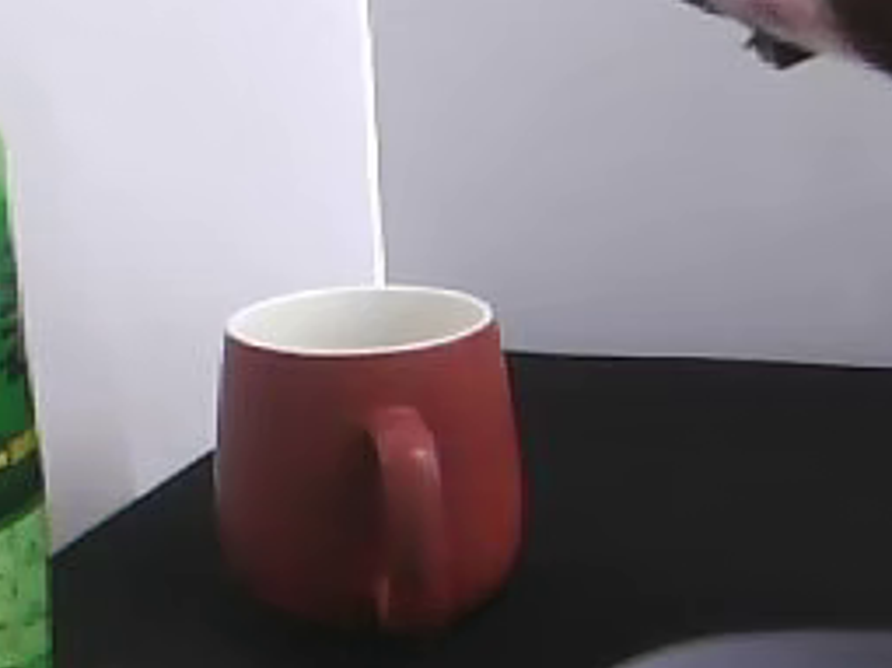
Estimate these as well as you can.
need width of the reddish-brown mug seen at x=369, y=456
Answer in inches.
Roughly 3.4 inches.
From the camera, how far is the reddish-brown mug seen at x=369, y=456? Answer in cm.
I'd estimate 46.2 centimetres.
